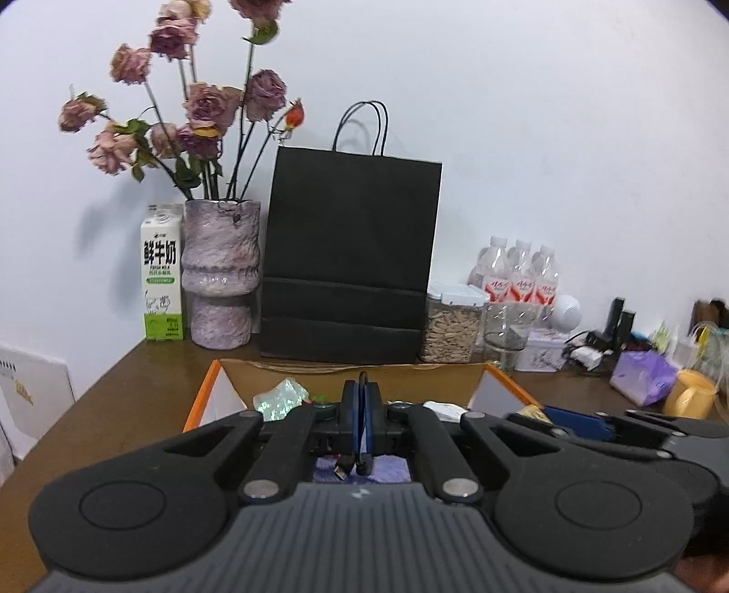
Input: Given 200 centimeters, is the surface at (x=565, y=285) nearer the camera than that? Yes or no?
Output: Yes.
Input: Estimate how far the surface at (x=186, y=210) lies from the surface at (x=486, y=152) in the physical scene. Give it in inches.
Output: About 21.8 inches.
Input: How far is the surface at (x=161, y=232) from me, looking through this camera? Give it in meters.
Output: About 0.485 meters.
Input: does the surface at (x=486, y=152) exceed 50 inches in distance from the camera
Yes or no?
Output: No.
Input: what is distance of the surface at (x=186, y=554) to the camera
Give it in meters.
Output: About 0.037 meters.
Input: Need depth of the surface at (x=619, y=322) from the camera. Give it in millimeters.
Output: About 678 millimeters.
